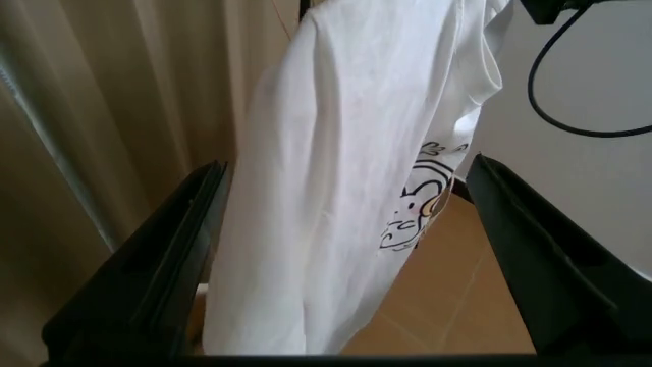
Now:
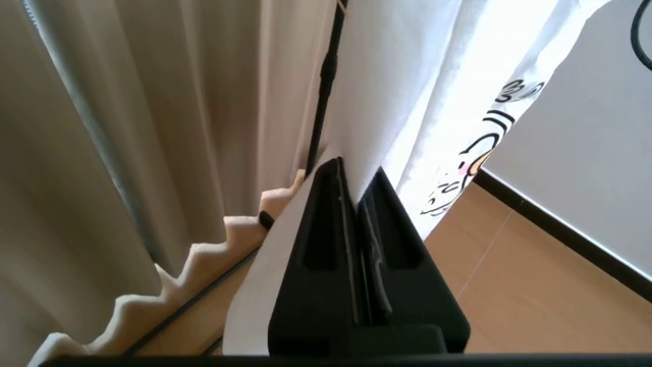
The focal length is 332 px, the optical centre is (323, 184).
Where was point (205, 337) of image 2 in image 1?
out of view
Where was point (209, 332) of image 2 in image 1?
out of view
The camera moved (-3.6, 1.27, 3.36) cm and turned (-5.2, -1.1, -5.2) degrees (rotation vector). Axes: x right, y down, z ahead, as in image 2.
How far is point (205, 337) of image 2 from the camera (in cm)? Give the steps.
In image 1: out of view, so can't triangulate
Depth by eye: about 105.2 cm
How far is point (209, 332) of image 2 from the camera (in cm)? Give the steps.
In image 1: out of view, so can't triangulate
Depth by eye: about 106.2 cm
